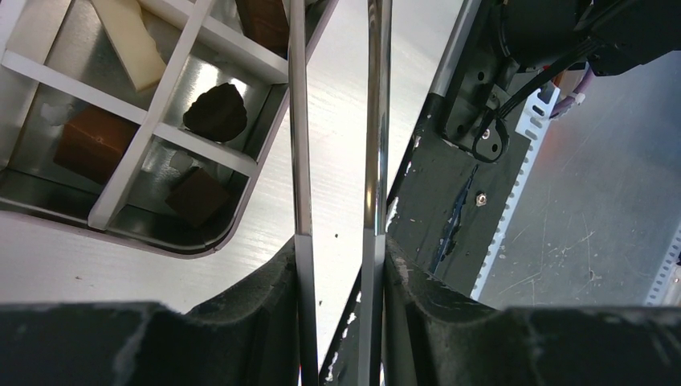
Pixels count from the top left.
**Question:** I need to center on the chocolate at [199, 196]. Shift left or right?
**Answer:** left

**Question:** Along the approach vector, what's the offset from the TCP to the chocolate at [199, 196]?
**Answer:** approx. 2.6cm

